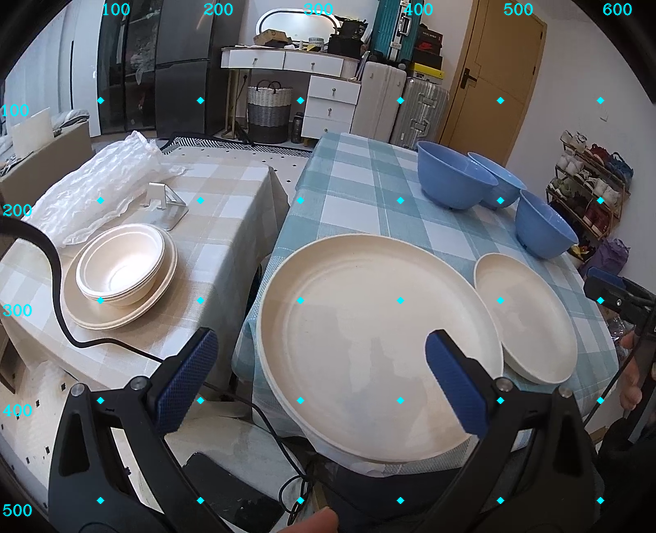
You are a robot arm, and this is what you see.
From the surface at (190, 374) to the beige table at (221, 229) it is 17.9 inches.
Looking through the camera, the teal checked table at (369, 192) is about 19.2 inches away.
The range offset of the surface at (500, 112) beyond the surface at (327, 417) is 73.1 inches.
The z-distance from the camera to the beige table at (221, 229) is 19.4 inches.
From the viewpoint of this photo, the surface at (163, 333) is 11.7 inches away.
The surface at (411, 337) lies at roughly 8.6 inches from the camera.
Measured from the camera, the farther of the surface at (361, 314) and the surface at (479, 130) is the surface at (479, 130).
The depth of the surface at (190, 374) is 3.0 inches.
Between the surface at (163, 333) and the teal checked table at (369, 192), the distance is 17.5 inches.
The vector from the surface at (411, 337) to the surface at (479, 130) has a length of 120.2 inches.
